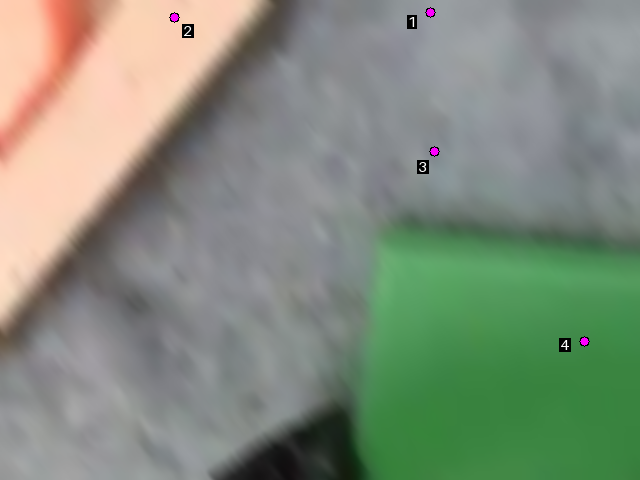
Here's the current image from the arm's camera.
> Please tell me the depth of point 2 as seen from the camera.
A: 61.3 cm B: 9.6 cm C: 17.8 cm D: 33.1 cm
B
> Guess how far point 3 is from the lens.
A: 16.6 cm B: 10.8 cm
B
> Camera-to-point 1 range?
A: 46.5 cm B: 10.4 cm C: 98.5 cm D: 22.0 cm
B
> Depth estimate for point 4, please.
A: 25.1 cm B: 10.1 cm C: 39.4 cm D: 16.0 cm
B
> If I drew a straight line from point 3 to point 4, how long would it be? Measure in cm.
2.5 cm.
